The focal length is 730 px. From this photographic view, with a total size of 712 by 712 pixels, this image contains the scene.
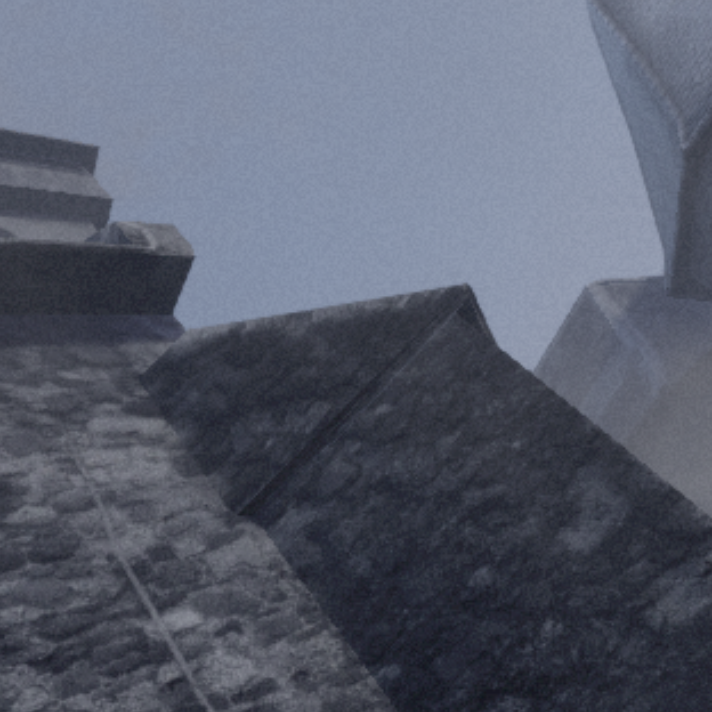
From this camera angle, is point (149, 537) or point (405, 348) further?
point (405, 348)

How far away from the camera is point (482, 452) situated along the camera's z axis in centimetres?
352

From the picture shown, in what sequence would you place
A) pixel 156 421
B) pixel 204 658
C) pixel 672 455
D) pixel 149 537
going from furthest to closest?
pixel 672 455 > pixel 156 421 > pixel 149 537 > pixel 204 658

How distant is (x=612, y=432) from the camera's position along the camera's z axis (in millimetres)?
16010

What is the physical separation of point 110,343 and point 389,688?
2.97 metres

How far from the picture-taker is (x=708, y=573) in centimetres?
295

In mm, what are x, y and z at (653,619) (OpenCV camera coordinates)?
(1201, 1089, 2944)

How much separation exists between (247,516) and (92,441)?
3.20 ft

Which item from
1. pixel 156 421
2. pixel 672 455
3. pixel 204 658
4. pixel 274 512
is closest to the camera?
pixel 204 658

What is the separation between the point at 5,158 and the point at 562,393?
13636 millimetres

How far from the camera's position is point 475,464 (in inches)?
138

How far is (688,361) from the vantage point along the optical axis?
589 inches

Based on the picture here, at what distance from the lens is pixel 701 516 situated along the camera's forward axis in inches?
120

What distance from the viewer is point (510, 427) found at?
11.6 ft

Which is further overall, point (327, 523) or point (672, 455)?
point (672, 455)

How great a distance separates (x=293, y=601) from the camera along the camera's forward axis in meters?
3.50

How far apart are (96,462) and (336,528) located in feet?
4.45

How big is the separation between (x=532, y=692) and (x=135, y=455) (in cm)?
241

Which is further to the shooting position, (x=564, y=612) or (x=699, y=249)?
(x=699, y=249)

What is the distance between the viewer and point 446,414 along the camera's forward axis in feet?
12.1

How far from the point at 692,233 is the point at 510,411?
29.9ft

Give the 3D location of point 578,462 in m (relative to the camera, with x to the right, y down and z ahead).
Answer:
(0.99, 0.50, 3.34)

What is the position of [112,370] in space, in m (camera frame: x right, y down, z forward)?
(-1.58, 0.12, 4.64)
